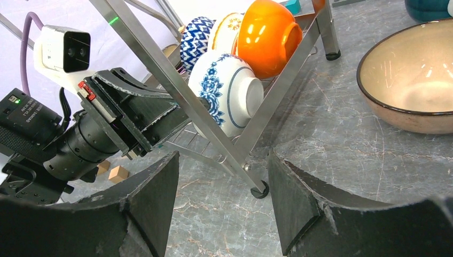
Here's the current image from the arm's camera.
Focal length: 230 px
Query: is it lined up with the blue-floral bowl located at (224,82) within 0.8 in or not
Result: Nope
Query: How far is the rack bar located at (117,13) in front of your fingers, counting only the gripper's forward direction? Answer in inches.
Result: The rack bar located at (117,13) is 2.9 in ahead.
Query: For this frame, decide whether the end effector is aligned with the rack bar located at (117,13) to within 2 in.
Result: Nope
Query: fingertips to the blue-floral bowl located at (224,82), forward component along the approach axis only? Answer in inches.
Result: 4.6 in forward.
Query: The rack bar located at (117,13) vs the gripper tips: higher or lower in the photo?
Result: In the photo, the rack bar located at (117,13) appears higher than the gripper tips.
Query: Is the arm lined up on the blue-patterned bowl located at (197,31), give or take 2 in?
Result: Nope
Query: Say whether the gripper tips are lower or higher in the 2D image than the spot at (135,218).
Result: In the 2D image, the gripper tips appear higher than the spot at (135,218).
